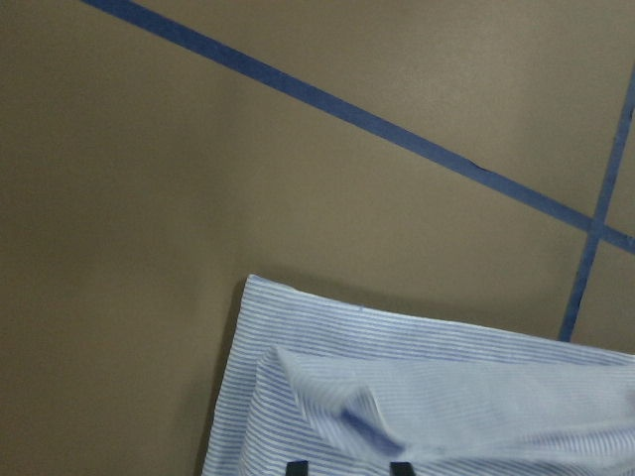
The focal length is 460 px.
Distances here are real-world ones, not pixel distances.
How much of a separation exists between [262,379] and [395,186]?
122 millimetres

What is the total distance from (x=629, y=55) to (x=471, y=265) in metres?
0.179

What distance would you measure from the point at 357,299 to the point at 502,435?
4.25 inches

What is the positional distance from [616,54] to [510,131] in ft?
0.323

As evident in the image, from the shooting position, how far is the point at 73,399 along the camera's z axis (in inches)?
8.26

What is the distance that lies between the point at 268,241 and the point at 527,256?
157 mm

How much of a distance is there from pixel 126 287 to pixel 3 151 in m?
0.079

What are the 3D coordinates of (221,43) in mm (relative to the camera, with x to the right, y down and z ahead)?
(-47, -97, 226)

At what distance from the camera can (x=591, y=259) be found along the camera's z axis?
29.0 cm

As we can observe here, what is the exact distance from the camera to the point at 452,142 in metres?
0.262

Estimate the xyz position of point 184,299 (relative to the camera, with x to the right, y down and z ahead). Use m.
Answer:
(-0.065, 0.029, 0.223)

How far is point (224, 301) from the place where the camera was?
22.8 cm

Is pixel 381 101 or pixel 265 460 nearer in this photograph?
pixel 265 460

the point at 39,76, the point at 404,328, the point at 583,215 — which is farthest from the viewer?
the point at 583,215

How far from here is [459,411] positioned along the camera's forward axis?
0.804 feet

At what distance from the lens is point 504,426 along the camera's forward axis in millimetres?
250

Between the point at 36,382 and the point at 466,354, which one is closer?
the point at 36,382

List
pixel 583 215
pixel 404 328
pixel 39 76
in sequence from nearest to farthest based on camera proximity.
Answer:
1. pixel 39 76
2. pixel 404 328
3. pixel 583 215

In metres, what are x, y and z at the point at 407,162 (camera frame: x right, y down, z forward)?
(0.049, -0.043, 0.255)

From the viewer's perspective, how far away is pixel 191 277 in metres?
0.223

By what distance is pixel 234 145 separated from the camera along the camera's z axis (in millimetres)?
228

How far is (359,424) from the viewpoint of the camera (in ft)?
0.750

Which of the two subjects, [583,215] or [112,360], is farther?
[583,215]
